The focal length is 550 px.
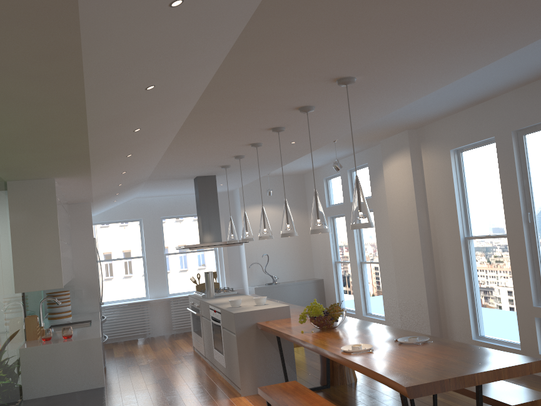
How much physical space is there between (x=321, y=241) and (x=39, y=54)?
830 cm

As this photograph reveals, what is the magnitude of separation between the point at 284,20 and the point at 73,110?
1.14 meters

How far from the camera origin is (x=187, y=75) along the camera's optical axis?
9.91 ft

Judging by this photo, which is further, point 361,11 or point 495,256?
point 495,256

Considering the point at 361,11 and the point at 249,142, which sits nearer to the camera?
the point at 361,11

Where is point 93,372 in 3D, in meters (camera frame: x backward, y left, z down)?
(-4.91, 1.57, 1.51)

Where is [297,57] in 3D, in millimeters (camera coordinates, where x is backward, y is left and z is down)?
(-3121, -151, -817)

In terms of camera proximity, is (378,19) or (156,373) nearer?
(378,19)

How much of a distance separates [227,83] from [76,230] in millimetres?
4620

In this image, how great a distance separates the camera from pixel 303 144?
6.08 m

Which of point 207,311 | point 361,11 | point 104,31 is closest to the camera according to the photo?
point 104,31

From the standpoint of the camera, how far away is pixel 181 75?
2968 millimetres

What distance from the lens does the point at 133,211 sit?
10.1m

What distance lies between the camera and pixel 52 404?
4.49 metres

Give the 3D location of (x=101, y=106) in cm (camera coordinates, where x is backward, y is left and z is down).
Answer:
(-287, 87, -50)

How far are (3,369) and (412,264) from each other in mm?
4767

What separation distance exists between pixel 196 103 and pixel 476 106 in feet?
10.8

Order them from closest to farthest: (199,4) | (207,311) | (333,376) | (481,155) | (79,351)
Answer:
(199,4) → (79,351) → (333,376) → (481,155) → (207,311)

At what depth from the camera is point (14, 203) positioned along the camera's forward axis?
15.9 feet

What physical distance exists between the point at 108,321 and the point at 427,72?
7.77 m

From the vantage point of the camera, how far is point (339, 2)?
2.45 m

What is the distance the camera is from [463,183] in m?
6.24

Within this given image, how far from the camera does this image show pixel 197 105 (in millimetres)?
3949
